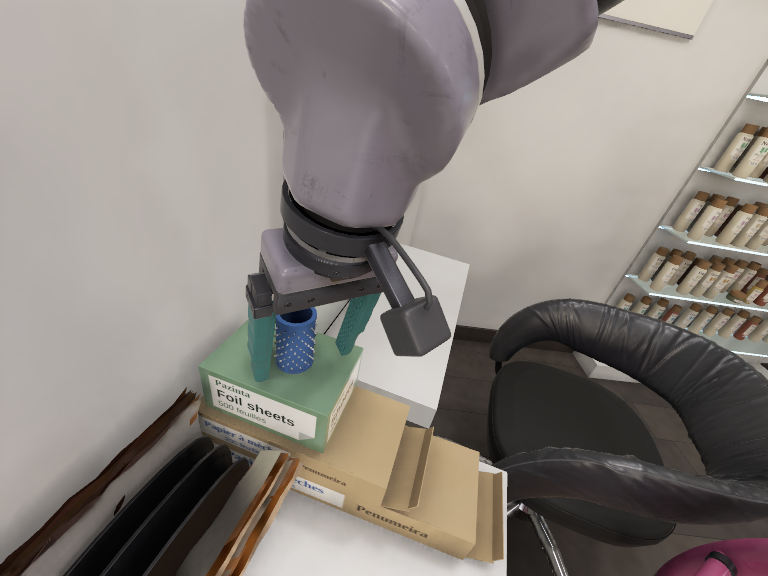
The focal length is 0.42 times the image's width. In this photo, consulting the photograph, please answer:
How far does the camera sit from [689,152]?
1402 millimetres

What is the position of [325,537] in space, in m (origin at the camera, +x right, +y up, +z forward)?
(-0.060, -0.258, 0.349)

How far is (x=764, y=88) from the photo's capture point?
1258 mm

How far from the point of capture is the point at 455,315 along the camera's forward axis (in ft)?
2.327

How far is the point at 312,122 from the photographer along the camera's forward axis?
13.3 centimetres

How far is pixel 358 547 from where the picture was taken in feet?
1.139

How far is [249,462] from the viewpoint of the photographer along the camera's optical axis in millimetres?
374

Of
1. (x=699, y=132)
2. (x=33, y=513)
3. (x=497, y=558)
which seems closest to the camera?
(x=33, y=513)

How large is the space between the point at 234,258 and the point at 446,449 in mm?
329

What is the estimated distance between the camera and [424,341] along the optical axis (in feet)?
0.514

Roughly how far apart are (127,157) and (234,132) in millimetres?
105

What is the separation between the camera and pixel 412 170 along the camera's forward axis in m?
0.146

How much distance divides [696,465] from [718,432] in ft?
3.475

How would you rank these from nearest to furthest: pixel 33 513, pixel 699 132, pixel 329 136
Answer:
pixel 329 136, pixel 33 513, pixel 699 132

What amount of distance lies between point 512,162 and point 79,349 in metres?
1.508

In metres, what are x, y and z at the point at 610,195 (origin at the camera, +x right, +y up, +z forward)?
(1.005, 0.410, 1.500)

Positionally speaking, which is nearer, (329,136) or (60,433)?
(329,136)

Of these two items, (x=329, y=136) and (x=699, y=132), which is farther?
(x=699, y=132)

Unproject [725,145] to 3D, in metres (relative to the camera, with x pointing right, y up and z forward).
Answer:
(1.383, 0.577, 1.370)

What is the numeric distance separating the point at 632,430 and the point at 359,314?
3.508 feet

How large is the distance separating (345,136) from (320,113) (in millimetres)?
12

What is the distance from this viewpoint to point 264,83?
140 millimetres

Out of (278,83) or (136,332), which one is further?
(136,332)
